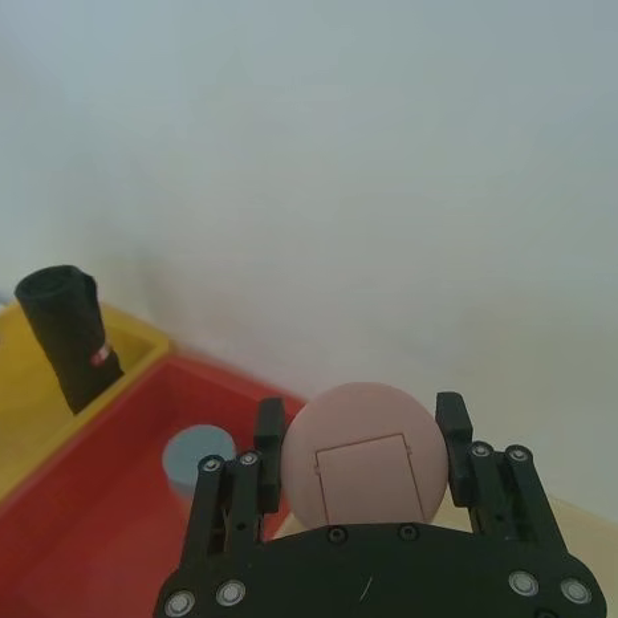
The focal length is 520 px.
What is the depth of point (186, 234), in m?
0.396
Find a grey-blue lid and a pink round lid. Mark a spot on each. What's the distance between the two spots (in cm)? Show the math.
Grey-blue lid: at (200, 440), depth ≈ 36.7 cm
Pink round lid: at (362, 450), depth ≈ 13.9 cm
Difference across the image ≈ 11.6 cm
Depth difference = 36.7 - 13.9 = 22.8 cm
Total distance = √(difference across the image² + depth difference²) = √(11.6² + 22.8²) = 25.6 cm
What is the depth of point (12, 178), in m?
0.472
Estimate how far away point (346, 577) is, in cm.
10.2
